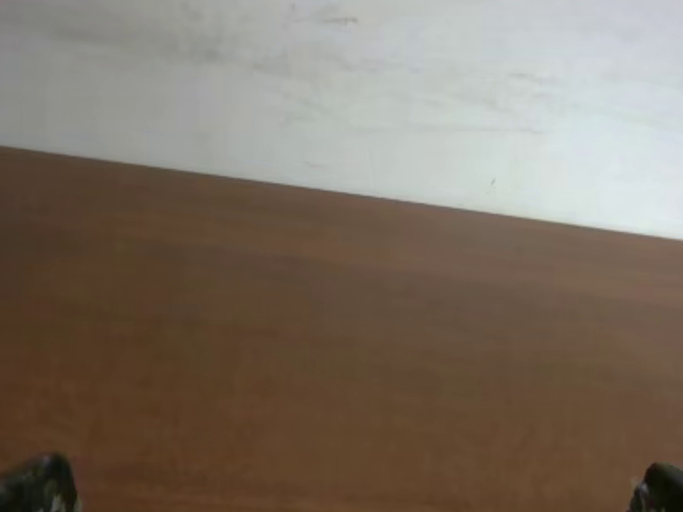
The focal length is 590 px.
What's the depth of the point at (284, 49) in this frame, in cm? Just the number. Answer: 57.2
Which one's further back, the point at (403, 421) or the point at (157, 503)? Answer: point at (403, 421)
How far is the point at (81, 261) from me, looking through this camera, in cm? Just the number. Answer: 45.9
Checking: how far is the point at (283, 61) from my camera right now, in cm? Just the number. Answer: 57.7
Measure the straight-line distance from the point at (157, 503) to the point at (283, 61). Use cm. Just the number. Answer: 42.9
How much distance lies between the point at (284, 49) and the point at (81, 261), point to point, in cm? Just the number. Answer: 27.4
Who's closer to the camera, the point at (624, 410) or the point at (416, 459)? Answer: point at (416, 459)
